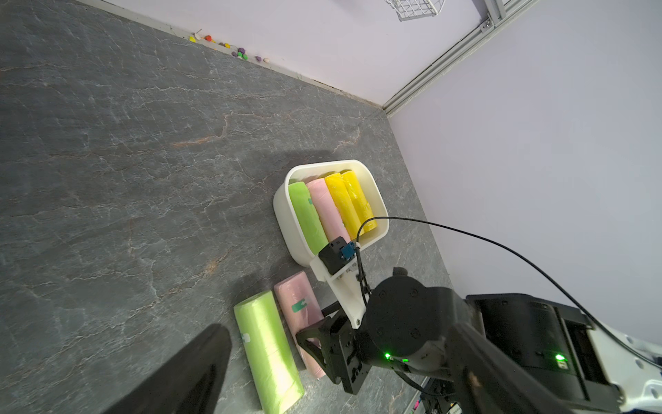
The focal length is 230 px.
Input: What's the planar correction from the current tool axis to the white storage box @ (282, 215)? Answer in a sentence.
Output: In gripper coordinates, pointing the fingers straight at the white storage box @ (282, 215) calls for a shift of 8.1 centimetres left and 9.5 centimetres down.
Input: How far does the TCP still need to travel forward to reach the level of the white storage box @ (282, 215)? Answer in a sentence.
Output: The axial distance from the jaws to the white storage box @ (282, 215) is 26.5 centimetres.
